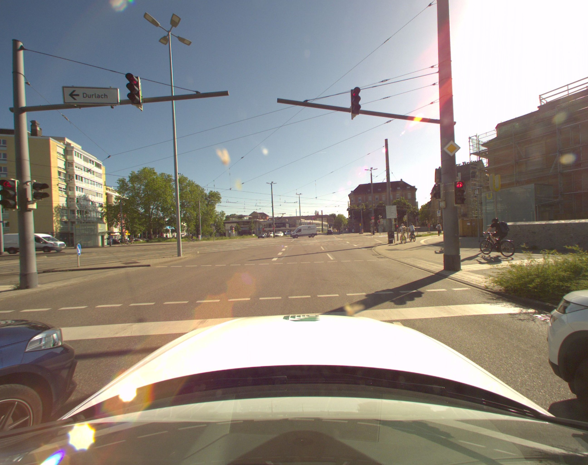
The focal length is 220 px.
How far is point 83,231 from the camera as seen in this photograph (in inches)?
1508

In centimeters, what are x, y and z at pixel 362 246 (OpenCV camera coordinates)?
(595, 136, 2046)

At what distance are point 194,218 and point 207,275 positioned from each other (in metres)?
67.5

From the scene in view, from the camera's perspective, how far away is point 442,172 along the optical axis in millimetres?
8072

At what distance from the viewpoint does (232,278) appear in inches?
286

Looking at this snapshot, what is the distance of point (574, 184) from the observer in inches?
823

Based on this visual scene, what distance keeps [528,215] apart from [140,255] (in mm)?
30724

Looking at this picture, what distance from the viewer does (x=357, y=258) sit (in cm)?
1198

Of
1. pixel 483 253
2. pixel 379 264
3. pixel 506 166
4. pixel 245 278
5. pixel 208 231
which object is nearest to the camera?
pixel 245 278

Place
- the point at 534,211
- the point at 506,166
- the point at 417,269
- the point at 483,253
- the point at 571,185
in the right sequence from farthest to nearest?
the point at 506,166 > the point at 571,185 > the point at 534,211 > the point at 483,253 > the point at 417,269

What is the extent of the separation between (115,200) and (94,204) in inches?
330

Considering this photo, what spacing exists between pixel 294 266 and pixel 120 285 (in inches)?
243

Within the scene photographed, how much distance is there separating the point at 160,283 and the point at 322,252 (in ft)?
36.2

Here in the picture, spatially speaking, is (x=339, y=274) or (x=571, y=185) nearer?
(x=339, y=274)

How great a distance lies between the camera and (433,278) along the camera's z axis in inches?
273

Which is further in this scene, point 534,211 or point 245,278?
point 534,211

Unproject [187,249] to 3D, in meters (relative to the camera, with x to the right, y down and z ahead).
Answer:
(-11.79, 1.90, 23.51)

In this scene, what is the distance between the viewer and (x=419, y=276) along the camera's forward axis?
23.7 feet

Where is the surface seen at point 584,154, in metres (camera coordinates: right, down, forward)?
(25.82, -6.82, 19.85)

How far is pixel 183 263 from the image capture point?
38.1 feet

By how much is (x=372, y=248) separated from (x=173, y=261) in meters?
14.2

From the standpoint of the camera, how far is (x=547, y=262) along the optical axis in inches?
204

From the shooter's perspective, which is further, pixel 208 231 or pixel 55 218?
pixel 208 231
